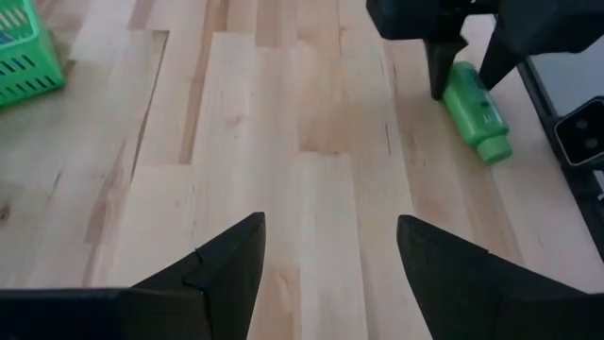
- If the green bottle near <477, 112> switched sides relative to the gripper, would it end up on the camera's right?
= no
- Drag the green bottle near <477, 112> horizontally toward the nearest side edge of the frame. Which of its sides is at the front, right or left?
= right
